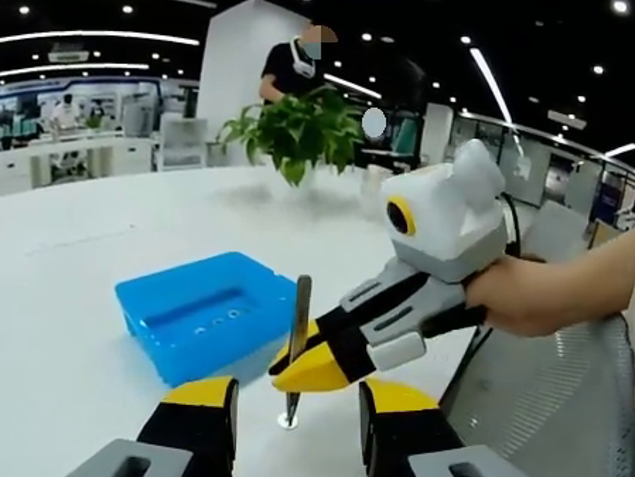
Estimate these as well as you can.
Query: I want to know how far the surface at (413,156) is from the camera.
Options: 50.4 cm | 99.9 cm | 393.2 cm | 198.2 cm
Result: 198.2 cm
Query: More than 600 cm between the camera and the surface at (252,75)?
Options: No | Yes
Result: No
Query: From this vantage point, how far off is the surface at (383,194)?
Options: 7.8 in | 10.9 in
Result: 7.8 in
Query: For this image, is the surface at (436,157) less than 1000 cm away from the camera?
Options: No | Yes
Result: Yes
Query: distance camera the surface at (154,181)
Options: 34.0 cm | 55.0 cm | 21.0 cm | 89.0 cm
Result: 89.0 cm
